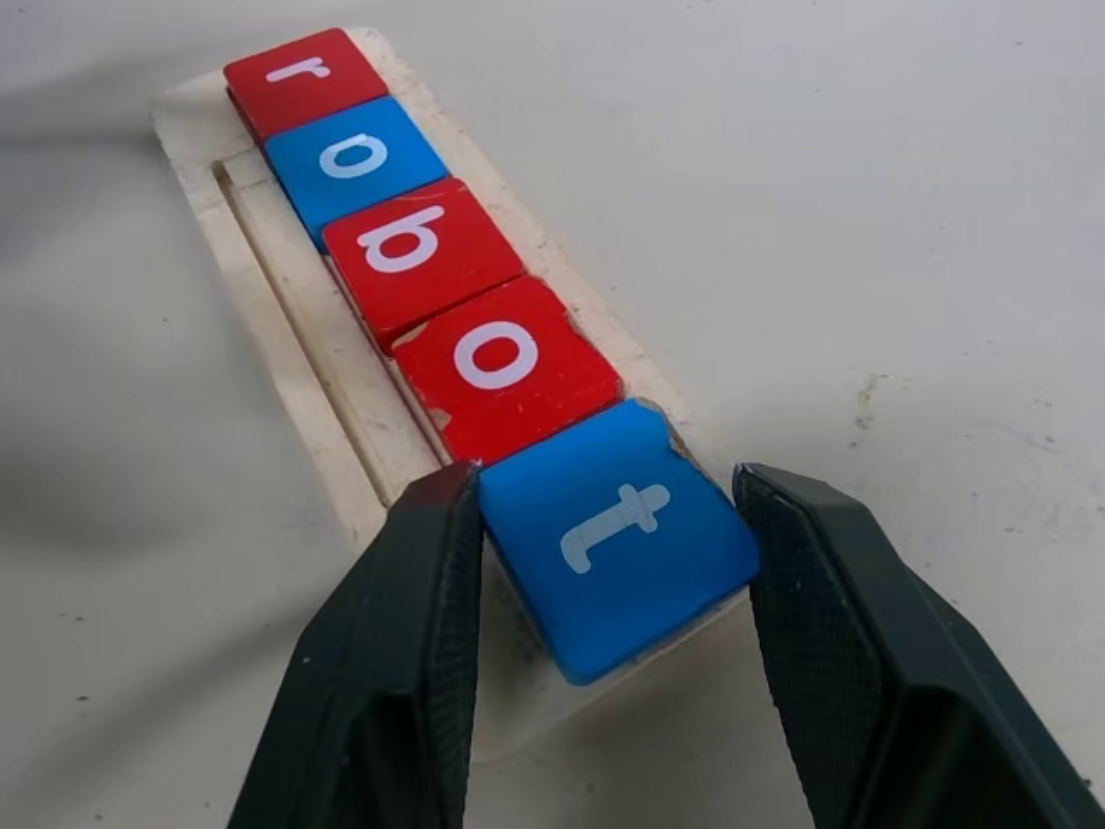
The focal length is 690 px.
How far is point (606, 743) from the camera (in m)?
0.096
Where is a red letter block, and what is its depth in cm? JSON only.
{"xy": [501, 370], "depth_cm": 11.6}
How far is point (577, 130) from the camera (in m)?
0.164
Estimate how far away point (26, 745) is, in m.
0.099
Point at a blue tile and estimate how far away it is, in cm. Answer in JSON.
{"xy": [618, 539], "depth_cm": 8.9}
